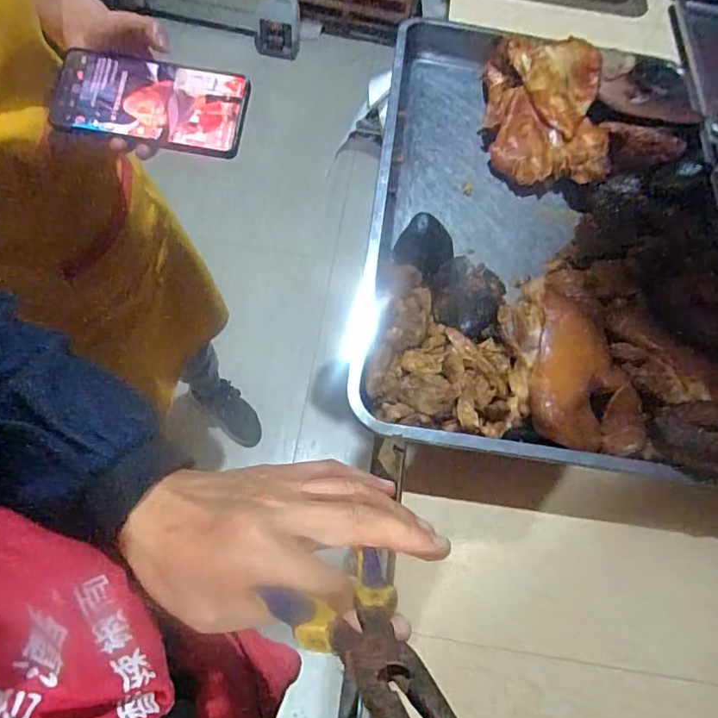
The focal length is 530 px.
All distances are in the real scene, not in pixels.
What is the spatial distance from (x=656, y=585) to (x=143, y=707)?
1.333 ft

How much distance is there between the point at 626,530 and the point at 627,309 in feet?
0.689

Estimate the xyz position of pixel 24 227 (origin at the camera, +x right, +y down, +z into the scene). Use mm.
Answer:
(-302, -119, 477)

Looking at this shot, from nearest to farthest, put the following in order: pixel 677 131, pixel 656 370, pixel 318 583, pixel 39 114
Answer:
pixel 318 583 < pixel 39 114 < pixel 656 370 < pixel 677 131

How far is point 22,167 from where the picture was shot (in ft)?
1.465

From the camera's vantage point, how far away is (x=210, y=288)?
89.3cm

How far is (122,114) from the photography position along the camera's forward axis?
457 millimetres

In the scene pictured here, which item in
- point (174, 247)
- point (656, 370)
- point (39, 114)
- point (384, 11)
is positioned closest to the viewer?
point (39, 114)

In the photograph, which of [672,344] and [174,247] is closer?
[672,344]

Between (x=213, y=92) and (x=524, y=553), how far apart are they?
0.476 metres

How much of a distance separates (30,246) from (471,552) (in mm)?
483

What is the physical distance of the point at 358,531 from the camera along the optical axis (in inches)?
10.87

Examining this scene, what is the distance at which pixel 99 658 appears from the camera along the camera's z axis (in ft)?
0.817

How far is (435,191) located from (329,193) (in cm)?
134.3

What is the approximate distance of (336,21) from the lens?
2.183 m

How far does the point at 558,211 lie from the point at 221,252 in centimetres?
138.3

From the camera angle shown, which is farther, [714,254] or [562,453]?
[714,254]

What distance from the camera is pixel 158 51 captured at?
454 mm

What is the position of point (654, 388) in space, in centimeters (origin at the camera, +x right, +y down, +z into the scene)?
(26.8, 2.7, 49.2)

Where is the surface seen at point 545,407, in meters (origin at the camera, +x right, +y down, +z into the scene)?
(0.162, 0.042, 0.470)

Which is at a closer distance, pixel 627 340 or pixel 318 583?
pixel 318 583

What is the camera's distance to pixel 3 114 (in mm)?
419

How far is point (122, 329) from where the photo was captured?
27.25 inches
